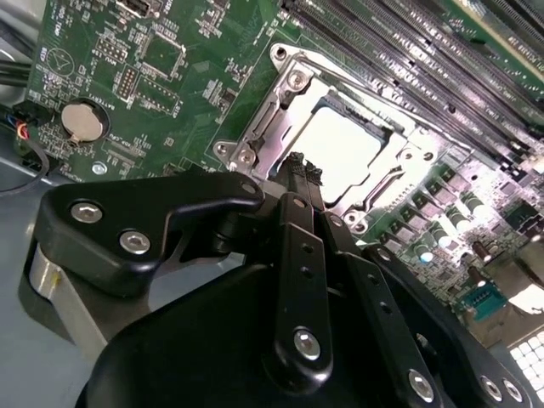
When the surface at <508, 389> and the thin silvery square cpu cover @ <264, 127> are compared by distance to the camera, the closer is the surface at <508, 389>.
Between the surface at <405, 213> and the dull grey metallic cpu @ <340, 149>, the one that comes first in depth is the dull grey metallic cpu @ <340, 149>.
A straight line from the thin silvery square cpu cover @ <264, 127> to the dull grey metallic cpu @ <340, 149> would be 39mm long.
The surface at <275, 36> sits 149mm from the camera.
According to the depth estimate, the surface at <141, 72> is 158mm from the camera.
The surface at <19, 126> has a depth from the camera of 152mm.
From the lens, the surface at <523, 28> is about 144mm away.
